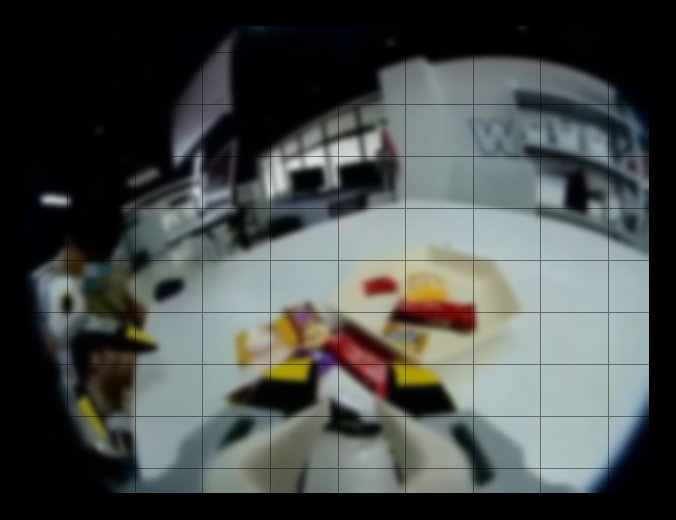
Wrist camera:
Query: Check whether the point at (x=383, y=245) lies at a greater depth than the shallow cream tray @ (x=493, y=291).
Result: yes
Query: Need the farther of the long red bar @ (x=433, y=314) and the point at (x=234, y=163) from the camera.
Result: the point at (x=234, y=163)
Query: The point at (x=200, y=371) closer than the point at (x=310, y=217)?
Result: yes
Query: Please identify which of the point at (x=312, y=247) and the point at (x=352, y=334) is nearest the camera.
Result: the point at (x=352, y=334)
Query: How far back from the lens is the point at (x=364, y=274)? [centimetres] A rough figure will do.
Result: roughly 27 cm
